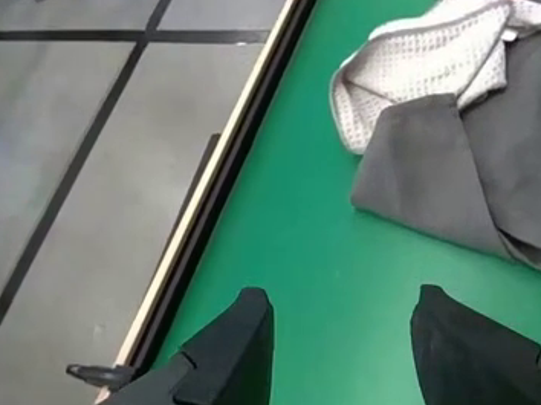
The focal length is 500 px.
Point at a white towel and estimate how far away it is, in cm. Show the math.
Location: (431, 54)
Opposite edges: (337, 127), (523, 0)
Size in the image = sqrt((523 - 337)^2 + (127 - 0)^2) = 225 px
Physical size ≈ 22.0 cm
Distance = focal length * physical size / size in the image = 500 * 22.0 / 225 = 48.9 cm
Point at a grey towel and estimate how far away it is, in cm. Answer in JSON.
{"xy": [485, 174], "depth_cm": 43.0}
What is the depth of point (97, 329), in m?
1.623
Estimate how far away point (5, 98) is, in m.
2.372
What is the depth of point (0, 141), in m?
2.242
